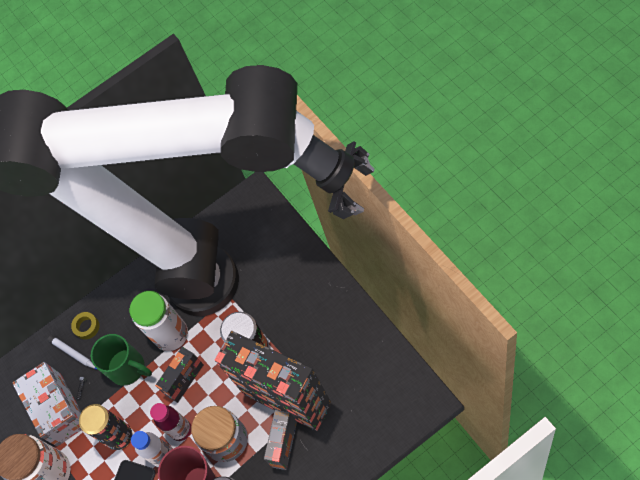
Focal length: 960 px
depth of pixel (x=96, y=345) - 1.77 m
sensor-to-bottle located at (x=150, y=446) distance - 1.65 m
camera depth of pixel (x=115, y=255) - 2.28 m
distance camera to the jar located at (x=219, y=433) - 1.66 m
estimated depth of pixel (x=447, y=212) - 2.76 m
